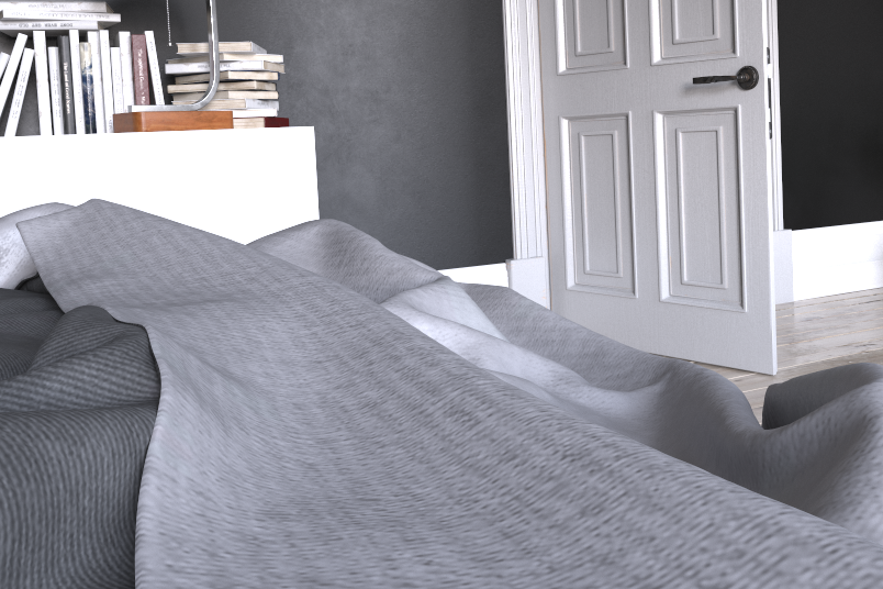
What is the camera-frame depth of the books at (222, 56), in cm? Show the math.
Edge pixels: (167, 59), (283, 58)
Real size parallel to the image plane ≈ 37.4 cm
Apparent size = √((283 - 167)² + (59 - 58)²) = 116 px
Focal length ≈ 970 px
Depth = focal length · real size / apparent size = 970 · 37.4 / 116 = 312.7 cm
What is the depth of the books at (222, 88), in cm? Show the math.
Edge pixels: (167, 87), (276, 85)
Real size parallel to the image plane ≈ 34.8 cm
Apparent size = √((276 - 167)² + (87 - 85)²) = 109 px
Depth = focal length · real size / apparent size = 970 · 34.8 / 109 = 309.7 cm
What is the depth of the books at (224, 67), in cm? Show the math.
Edge pixels: (165, 68), (283, 66)
Real size parallel to the image plane ≈ 37.9 cm
Apparent size = √((283 - 165)² + (68 - 66)²) = 118 px
Depth = focal length · real size / apparent size = 970 · 37.9 / 118 = 311.6 cm
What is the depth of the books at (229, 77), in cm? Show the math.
Edge pixels: (175, 78), (278, 76)
Real size parallel to the image plane ≈ 33.1 cm
Apparent size = √((278 - 175)² + (78 - 76)²) = 103 px
Depth = focal length · real size / apparent size = 970 · 33.1 / 103 = 311.7 cm
